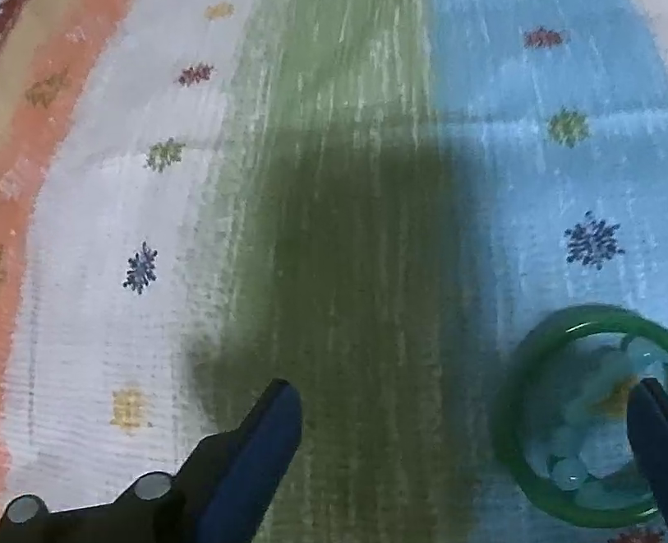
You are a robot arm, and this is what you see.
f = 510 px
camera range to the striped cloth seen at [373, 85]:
0.229 m
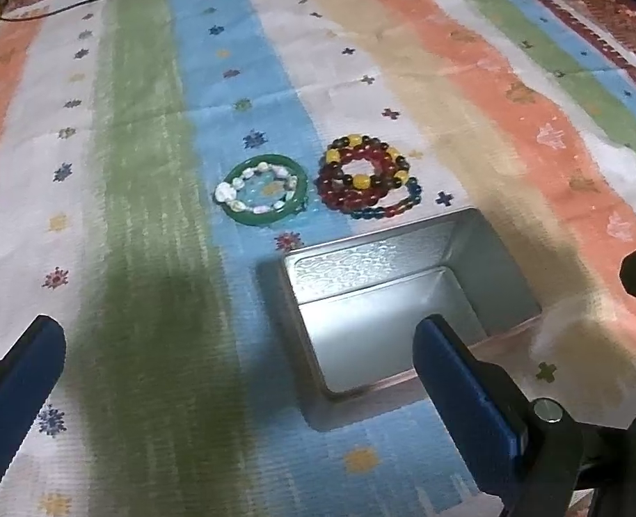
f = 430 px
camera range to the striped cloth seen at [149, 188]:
0.345 m
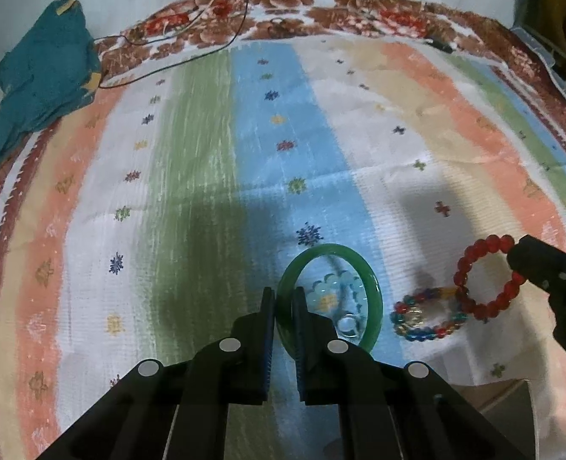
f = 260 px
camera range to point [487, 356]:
0.159 m
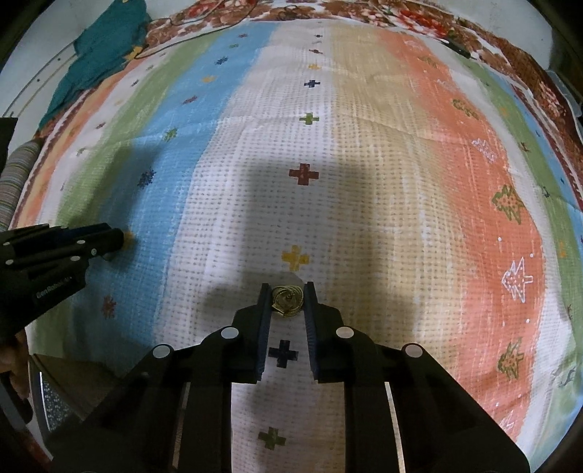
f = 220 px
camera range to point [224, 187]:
0.153 m
